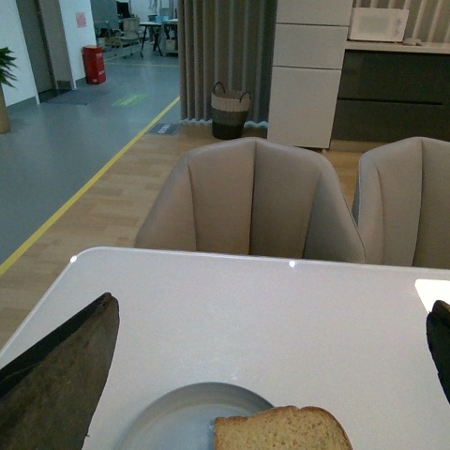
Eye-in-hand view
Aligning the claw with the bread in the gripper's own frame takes 4.0 centimeters right and 30.3 centimeters down.
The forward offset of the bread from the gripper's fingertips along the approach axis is 15.3 centimeters.
